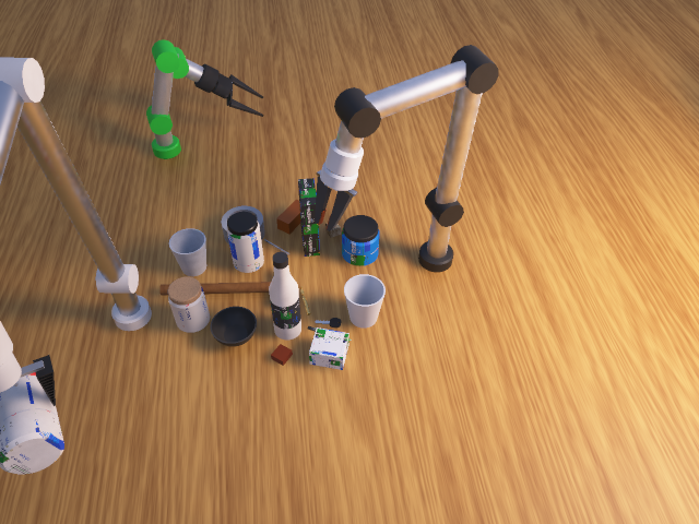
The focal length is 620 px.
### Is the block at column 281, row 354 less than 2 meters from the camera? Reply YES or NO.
YES.

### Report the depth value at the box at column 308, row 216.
1.40 meters.

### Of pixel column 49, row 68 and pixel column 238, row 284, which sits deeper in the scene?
Pixel column 49, row 68.

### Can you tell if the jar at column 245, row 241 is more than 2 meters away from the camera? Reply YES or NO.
NO.

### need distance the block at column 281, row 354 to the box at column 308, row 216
0.32 meters.

